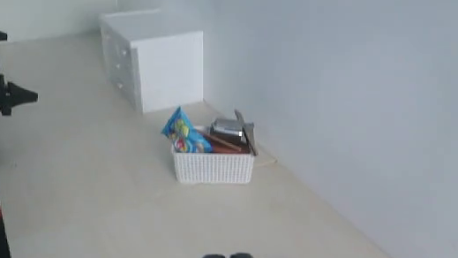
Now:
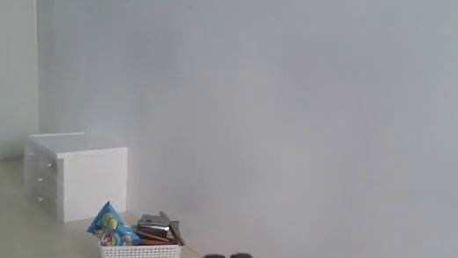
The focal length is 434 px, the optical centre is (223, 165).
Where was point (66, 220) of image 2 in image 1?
[145, 110]
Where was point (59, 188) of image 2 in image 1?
[135, 78]
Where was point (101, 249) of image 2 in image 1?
[174, 155]
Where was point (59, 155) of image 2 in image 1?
[132, 44]
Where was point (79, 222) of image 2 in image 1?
[157, 113]
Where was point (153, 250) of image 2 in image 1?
[225, 159]
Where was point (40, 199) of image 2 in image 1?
[119, 85]
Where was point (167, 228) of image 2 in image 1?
[240, 133]
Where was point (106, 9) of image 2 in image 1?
out of view
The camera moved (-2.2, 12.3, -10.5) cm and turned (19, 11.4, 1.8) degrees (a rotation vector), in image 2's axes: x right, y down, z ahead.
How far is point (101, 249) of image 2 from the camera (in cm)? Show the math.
Same point in image 1: (174, 155)
Lens distortion: small
Without the rotation = (174, 155) rotated by (-19, -11.4, -1.8) degrees = (80, 310)
Shift in y = 310 - 249 = 61 px
Pixels from centre = 310 - 165 = 145 px
Depth = (focal length * move down - pixels from centre * move ahead) / shift = (434 * 12.3 - 145 * (-10.5)) / 61 = (5338.2 - (-1522.5)) / 61 = 6860.7 / 61 = 112.5 cm
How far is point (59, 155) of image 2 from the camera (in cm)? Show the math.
Same point in image 1: (132, 44)
Lens distortion: small
Without the rotation = (132, 44) rotated by (-19, -11.4, -1.8) degrees = (39, 193)
Shift in y = 193 - 155 = 38 px
Pixels from centre = 193 - 165 = 28 px
Depth = (focal length * move down - pixels from centre * move ahead) / shift = (434 * 12.3 - 28 * (-10.5)) / 38 = (5338.2 - (-294)) / 38 = 5632.2 / 38 = 148.2 cm
